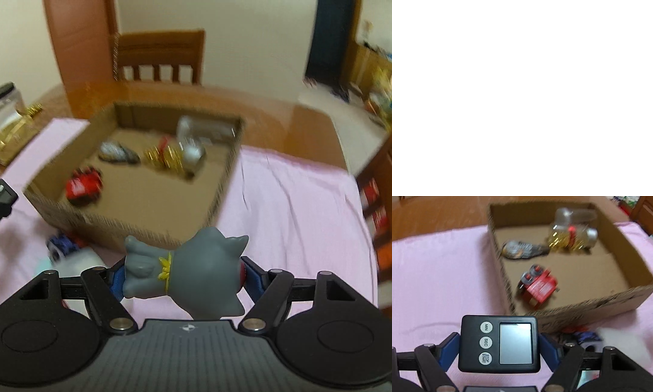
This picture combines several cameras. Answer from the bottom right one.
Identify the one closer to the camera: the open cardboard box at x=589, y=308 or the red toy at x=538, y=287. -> The open cardboard box
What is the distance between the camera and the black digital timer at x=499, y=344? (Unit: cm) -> 13.4 cm
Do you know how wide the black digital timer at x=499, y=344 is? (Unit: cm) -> 6.1 cm
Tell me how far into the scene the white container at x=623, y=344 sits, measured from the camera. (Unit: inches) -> 7.8 in
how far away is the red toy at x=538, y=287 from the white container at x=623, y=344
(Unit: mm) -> 144 mm
